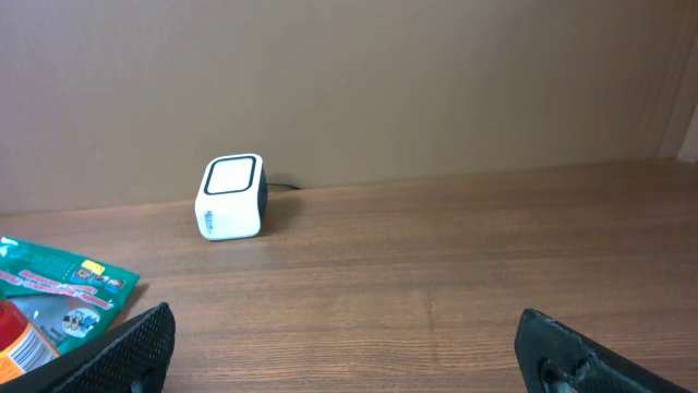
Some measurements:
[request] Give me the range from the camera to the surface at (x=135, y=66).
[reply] ~0.555 m
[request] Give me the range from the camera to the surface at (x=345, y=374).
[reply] ~0.292 m
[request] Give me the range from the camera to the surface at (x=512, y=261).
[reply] ~0.402 m
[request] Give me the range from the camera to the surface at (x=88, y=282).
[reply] ~0.385 m
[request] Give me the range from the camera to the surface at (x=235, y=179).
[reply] ~0.521 m
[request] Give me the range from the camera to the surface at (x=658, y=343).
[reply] ~0.289 m
